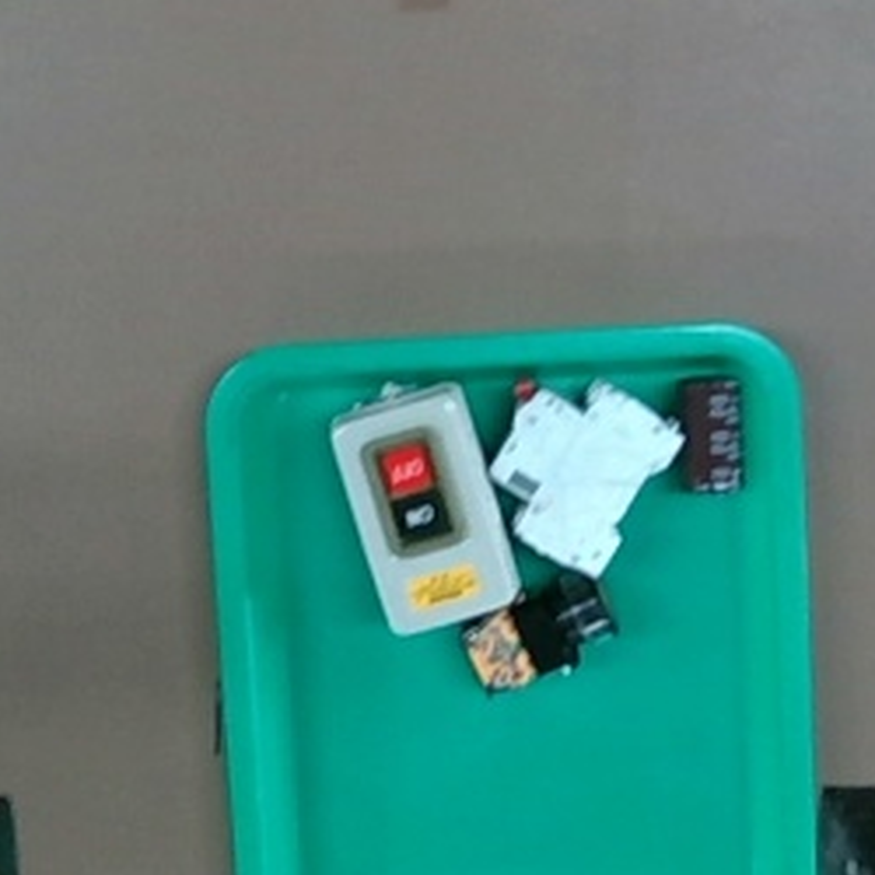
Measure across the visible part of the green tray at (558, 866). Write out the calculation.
True size ≈ 26.6 cm
Opposite edges: (225, 708), (809, 676)
Size in the image = √((809 − 225)² + (708 − 676)²) = 585 px
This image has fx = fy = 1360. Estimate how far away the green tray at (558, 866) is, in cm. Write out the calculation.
Distance from the camera = focal length × true size / size in the image = 1360 × 26.6 / 585 = 61.8 cm
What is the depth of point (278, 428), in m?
0.62
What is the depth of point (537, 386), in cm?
60.9
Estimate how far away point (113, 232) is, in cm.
61.9
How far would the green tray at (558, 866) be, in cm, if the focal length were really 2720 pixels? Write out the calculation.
Distance from the camera = focal length × true size / size in the image = 2720 × 26.6 / 585 = 123.7 cm
